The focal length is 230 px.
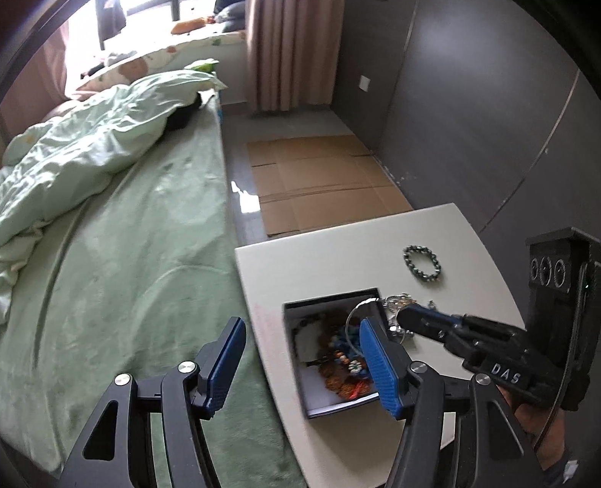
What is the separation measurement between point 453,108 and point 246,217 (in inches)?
36.72

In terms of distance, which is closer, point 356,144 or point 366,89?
point 366,89

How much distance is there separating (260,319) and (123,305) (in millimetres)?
204

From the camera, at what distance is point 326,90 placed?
1.40 m

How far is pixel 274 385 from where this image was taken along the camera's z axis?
0.22 meters

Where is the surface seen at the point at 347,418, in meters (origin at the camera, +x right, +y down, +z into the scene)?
(0.053, 0.192, 0.204)

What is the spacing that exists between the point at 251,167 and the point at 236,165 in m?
0.08

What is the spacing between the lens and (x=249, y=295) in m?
0.28

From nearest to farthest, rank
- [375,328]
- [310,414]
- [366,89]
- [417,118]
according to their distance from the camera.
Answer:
[375,328], [310,414], [417,118], [366,89]

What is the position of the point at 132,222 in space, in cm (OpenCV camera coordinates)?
(-29.7, -4.3, 33.8)

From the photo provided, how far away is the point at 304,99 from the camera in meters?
1.44

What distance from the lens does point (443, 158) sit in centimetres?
76.2

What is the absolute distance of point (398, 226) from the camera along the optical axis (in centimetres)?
36.7

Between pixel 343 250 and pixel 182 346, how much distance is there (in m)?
0.25

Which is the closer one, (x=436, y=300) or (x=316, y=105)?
(x=436, y=300)

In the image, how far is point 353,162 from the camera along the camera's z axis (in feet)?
3.90

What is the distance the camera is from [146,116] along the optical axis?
44.8 cm

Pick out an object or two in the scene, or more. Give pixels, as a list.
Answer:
- thin wire hoop [356,319]
